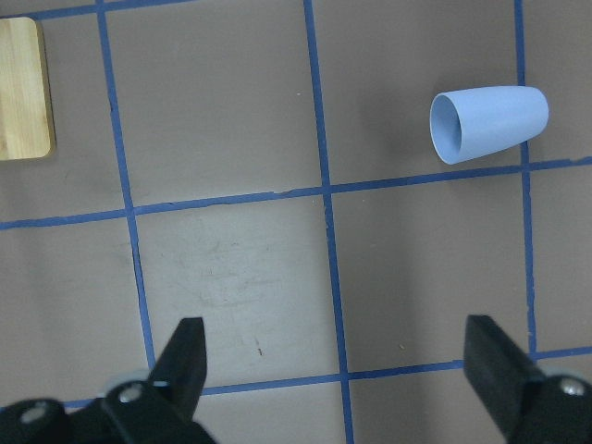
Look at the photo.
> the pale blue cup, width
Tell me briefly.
Around 0.069 m across.
